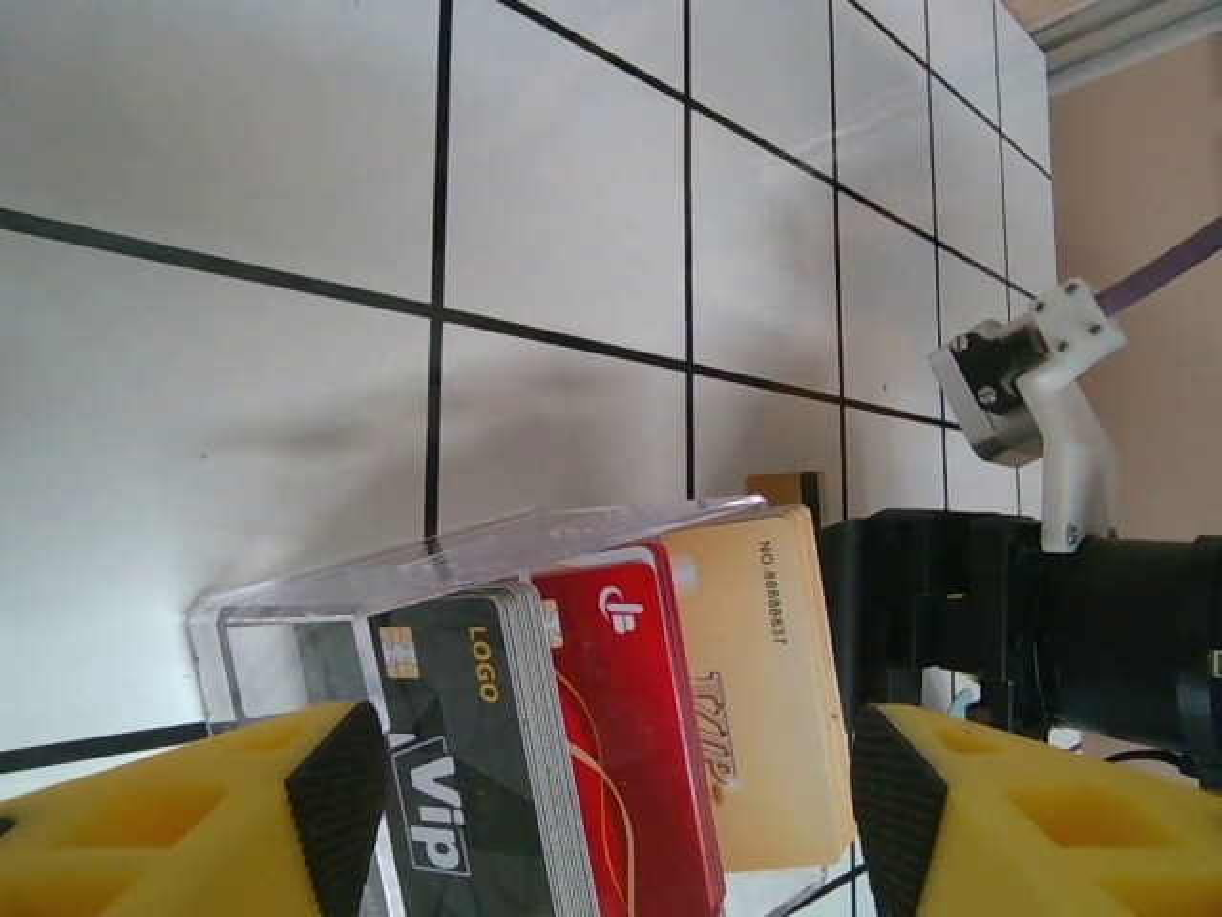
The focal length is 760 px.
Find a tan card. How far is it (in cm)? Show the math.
Position in the image: (757, 639)
Opposite edges: (735, 520), (799, 866)
Size in the image = √((799 - 735)² + (866 - 520)²) = 352 px
Physical size ≈ 8.5 cm
Depth = focal length · physical size / size in the image = 760 · 8.5 / 352 = 18.4 cm
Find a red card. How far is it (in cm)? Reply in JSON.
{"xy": [621, 667], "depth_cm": 16.4}
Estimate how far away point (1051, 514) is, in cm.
21.7
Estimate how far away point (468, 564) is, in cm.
16.2
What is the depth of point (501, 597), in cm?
14.4
